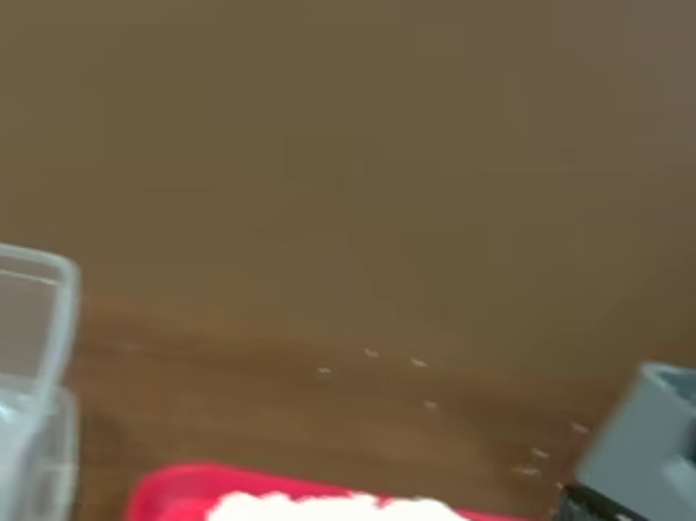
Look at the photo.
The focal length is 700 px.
### The surface at [268, 395] or the surface at [498, 412]: which one is nearer the camera? Answer in a sentence.
The surface at [268, 395] is closer.

### the depth at the surface at [279, 502]? (in cm) Tell me briefly.
Somewhere near 40.1 centimetres.

### From where this photo was taken, how far away is the surface at [251, 313]? (in cm) Tell me briefly.
About 65.4 centimetres.

### How far does the surface at [690, 216] lie from the point of view of this shot? (in cm) Answer in a sentence.
It's about 72.9 centimetres away.

### Along the viewing direction, how far away is the surface at [451, 382]? (in cm) Tell me briefly.
About 68.1 centimetres.

### Estimate how far from the lens the surface at [427, 300] is. (in cm) Tell me briefly.
Approximately 69.5 centimetres.

